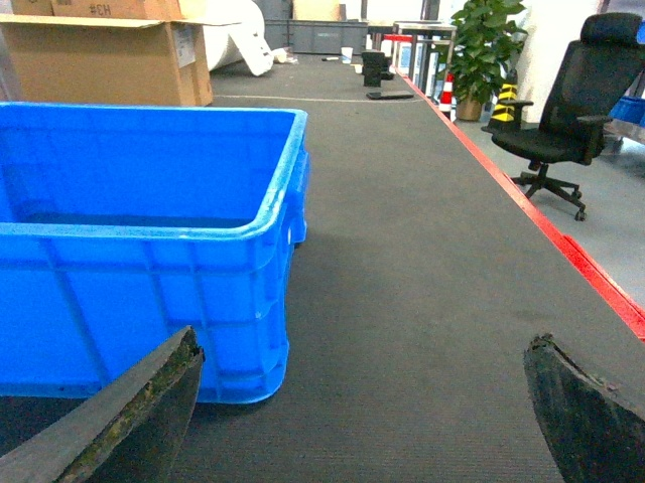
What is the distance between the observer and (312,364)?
0.37 m

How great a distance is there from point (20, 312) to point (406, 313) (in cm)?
34.1

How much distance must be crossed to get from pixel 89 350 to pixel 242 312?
122 millimetres

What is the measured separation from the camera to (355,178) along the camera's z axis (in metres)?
0.79

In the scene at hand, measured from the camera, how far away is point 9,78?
116.5 cm

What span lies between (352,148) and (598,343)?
2.214 ft

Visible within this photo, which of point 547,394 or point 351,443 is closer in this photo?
point 547,394

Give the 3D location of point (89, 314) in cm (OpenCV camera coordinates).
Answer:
(-16.9, 4.6, 28.1)

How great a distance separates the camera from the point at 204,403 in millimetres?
332

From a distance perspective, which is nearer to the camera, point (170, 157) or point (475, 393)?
point (475, 393)

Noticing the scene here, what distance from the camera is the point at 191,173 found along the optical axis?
54.9 centimetres

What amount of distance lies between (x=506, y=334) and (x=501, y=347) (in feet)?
0.08

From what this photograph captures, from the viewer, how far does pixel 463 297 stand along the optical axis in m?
0.47

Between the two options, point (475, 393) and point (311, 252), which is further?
point (311, 252)

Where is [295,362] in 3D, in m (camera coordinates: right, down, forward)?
(-0.032, 0.106, 0.373)

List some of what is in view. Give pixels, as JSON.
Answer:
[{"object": "potted plant", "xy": [485, 51]}, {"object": "office chair", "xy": [568, 121]}]

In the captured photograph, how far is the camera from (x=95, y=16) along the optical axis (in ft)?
3.33

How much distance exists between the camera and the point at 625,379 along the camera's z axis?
0.37m
